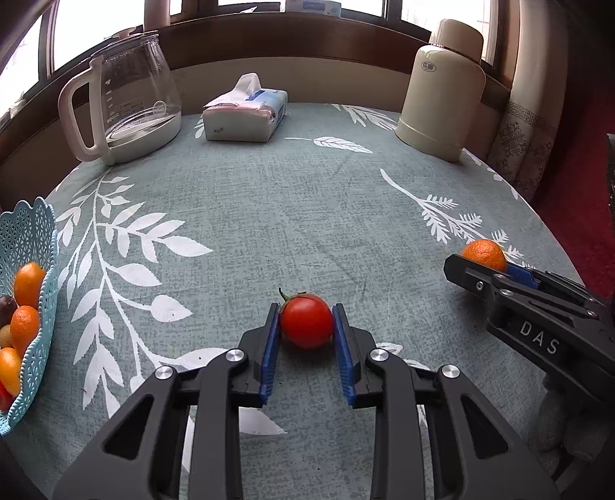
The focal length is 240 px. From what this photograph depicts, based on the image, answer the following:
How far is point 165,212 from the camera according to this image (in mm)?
178

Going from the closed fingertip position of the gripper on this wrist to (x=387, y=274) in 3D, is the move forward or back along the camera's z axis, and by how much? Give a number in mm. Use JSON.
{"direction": "forward", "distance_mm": 26}

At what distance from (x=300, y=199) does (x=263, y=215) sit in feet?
0.121

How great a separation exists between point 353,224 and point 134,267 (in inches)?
6.82

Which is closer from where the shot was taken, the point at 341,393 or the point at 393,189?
the point at 341,393

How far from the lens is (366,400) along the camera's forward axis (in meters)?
0.062

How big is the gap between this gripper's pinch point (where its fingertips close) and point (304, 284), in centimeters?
2.3

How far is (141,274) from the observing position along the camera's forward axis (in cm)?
13.8

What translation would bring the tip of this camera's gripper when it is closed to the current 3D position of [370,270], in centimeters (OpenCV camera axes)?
(4.5, -2.3, 2.8)

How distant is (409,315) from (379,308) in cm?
2.1

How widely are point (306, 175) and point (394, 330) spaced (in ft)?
0.534

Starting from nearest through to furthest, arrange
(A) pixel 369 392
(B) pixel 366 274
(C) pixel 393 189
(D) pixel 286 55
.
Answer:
(A) pixel 369 392
(B) pixel 366 274
(C) pixel 393 189
(D) pixel 286 55

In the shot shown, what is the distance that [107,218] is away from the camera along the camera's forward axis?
169 millimetres

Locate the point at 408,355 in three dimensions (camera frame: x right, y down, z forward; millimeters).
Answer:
(60, 60, 119)

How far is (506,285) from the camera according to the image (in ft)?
0.275

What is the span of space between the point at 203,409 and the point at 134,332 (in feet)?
0.328

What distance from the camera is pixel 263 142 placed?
0.272 m

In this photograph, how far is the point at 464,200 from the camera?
9.20 inches

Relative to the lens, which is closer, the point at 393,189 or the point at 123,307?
the point at 123,307

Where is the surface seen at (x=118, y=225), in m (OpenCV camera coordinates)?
(-0.169, -0.024, 0.165)

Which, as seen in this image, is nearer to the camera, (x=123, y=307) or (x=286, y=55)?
(x=123, y=307)

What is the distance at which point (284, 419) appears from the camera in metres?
0.094

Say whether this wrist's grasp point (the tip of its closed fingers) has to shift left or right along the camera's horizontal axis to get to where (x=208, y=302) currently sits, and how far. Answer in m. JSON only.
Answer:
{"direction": "left", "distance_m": 0.059}

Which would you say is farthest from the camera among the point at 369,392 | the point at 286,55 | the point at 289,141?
the point at 286,55

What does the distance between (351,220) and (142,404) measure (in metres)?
0.180

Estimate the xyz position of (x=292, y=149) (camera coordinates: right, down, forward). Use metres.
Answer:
(-0.016, -0.122, 0.261)

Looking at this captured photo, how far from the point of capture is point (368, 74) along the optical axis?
44.5 centimetres
